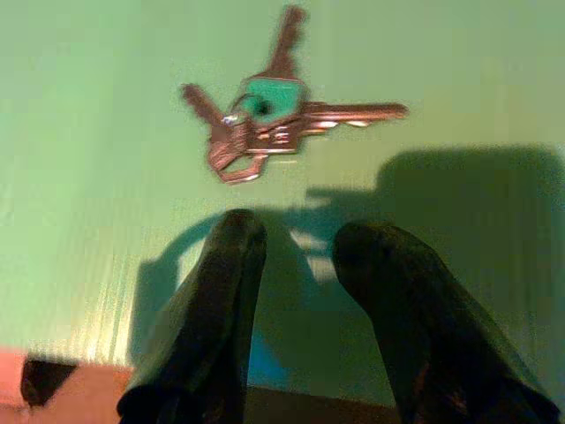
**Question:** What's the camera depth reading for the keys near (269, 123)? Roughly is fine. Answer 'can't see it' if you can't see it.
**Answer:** ~122 millimeters

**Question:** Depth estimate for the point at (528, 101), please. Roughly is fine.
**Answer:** ~118 millimeters

